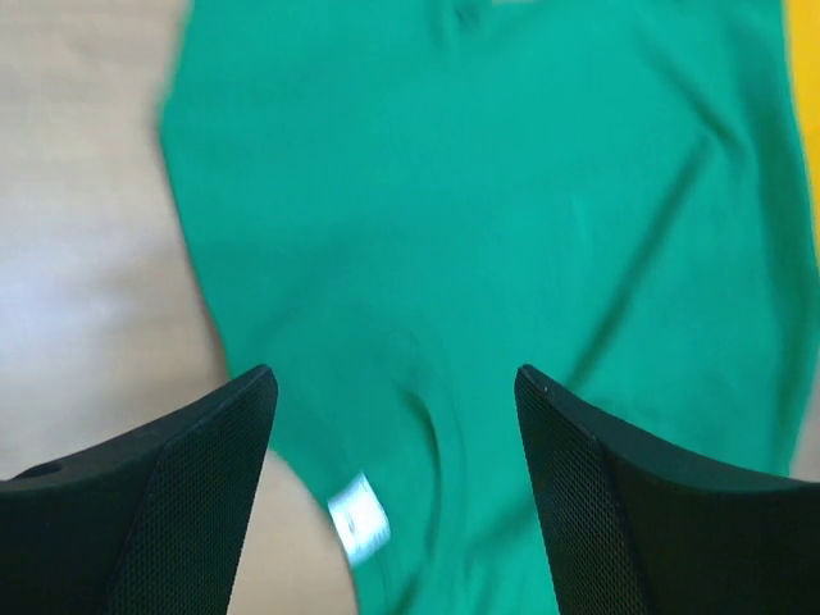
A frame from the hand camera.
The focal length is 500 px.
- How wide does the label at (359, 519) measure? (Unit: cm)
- About 2.9 centimetres, judging by the image.
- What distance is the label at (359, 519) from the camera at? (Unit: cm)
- It's roughly 28.9 centimetres from the lens.
